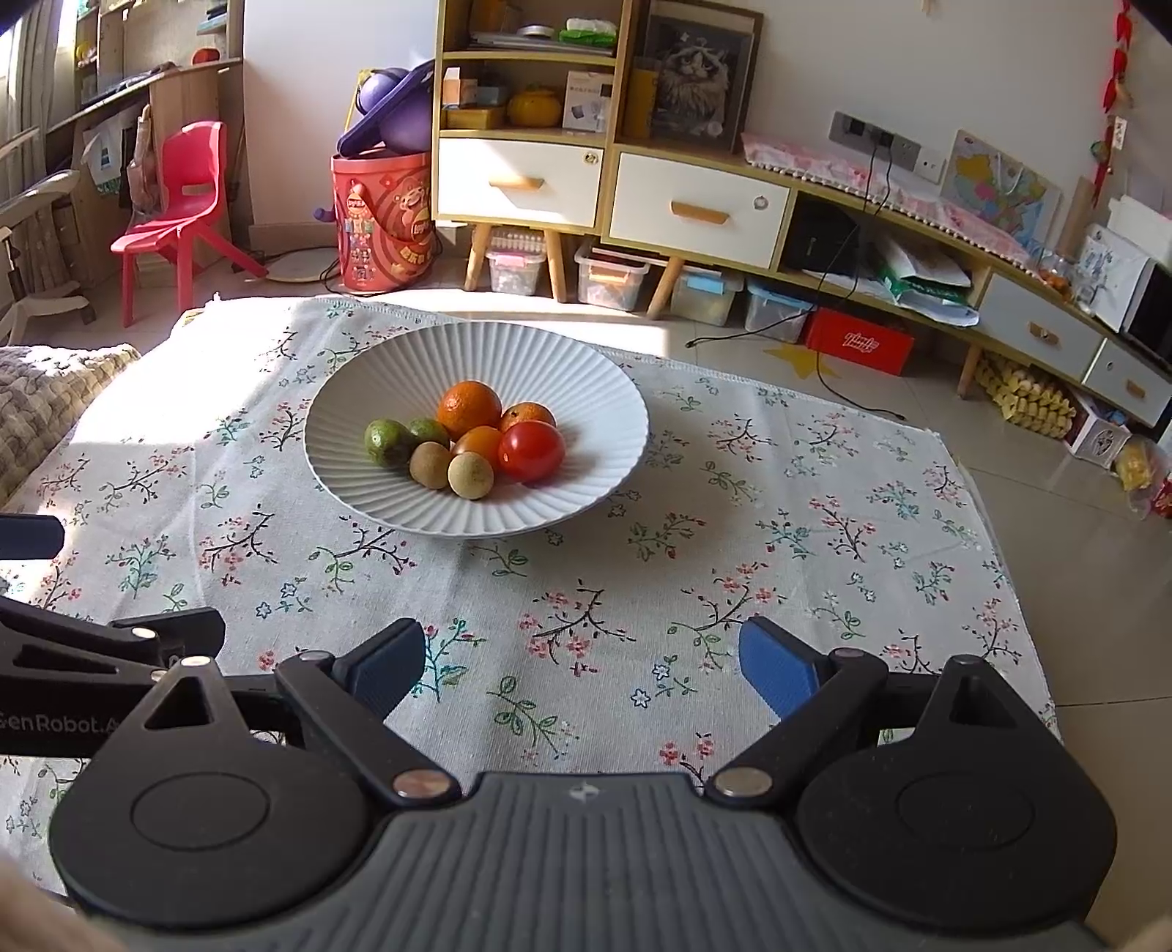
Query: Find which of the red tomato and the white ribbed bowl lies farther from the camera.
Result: The white ribbed bowl
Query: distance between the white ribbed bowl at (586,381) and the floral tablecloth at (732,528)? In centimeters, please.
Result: ~13.9 cm
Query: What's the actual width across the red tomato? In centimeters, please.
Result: ~3.7 cm
